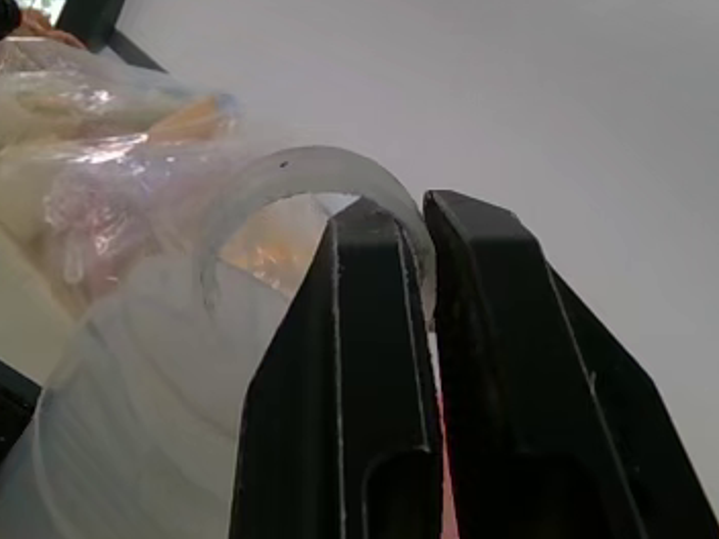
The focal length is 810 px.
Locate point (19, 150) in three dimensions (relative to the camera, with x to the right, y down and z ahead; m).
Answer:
(-0.199, -0.070, 0.456)

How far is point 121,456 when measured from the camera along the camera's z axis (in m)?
0.110

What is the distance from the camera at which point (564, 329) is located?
0.071m

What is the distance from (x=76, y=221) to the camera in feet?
1.472

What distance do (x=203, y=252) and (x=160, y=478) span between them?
3.0cm

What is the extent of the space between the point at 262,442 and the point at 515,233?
0.033 m

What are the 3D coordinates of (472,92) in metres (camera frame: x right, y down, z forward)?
(0.098, -0.154, 0.699)

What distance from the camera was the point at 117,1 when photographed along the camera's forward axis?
0.855 meters

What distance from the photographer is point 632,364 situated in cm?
7.0

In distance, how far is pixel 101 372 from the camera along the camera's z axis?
11.2 centimetres

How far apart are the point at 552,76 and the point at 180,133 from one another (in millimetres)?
318

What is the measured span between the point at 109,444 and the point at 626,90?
610mm

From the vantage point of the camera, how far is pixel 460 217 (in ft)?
0.278

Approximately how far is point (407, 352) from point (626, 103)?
2.068 feet

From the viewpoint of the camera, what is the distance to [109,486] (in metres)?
0.111

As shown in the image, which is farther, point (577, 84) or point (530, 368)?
point (577, 84)

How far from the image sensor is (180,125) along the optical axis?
53.8 cm

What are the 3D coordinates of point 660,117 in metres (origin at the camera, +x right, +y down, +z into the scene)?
(0.234, -0.119, 0.635)
